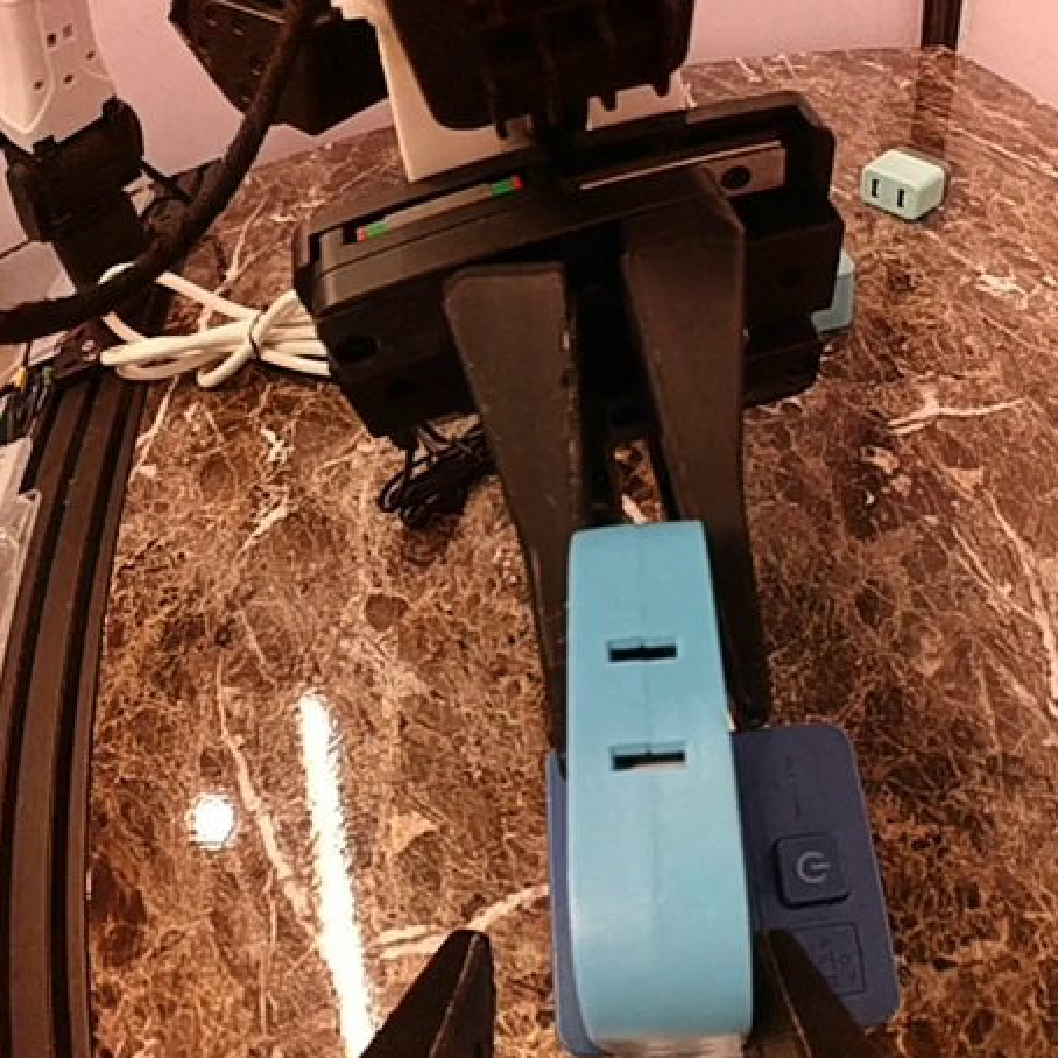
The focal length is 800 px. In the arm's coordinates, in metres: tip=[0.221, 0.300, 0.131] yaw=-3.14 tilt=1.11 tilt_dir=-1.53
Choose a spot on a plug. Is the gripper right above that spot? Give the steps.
Plug: pixel (649, 770)
Spot straight below the gripper: (621, 967)
Error right in the image: about 0.005 m
Error up in the image: about 0.014 m
Image right, in the arm's axes = (cos(yaw), sin(yaw)) = (cos(-3.14), sin(-3.14)) = (-1.000, -0.002)
Image up, in the arm's axes = (-sin(yaw), cos(yaw)) = (0.002, -1.000)
Move = error right * image right + error up * image up = 0.005 * (-1.000, -0.002) + 0.014 * (0.002, -1.000) = (-0.005, -0.014) m
New position = tip + move = (0.221, 0.300) + (-0.005, -0.014) = (0.216, 0.286) m
Distance to move = sqrt((-0.005)^2 + (-0.014)^2) = 0.015 m
Lined up (within 0.02 m)? 0.015 < 0.02, so yes
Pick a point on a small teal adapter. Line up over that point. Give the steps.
Small teal adapter: pixel (905, 182)
Spot straight below the gripper: (621, 967)
Error right in the image: about 0.157 m
Error up in the image: about 0.404 m
Image right, in the arm's axes = (cos(yaw), sin(yaw)) = (cos(-3.14), sin(-3.14)) = (-1.000, -0.002)
Image up, in the arm's axes = (-sin(yaw), cos(yaw)) = (0.002, -1.000)
Move = error right * image right + error up * image up = 0.157 * (-1.000, -0.002) + 0.404 * (0.002, -1.000) = (-0.156, -0.404) m
New position = tip + move = (0.221, 0.300) + (-0.156, -0.404) = (0.065, -0.104) m
Distance to move = sqrt((-0.156)^2 + (-0.404)^2) = 0.433 m
Lined up before the move (within 0.02 m)? 0.433 >= 0.02, so no
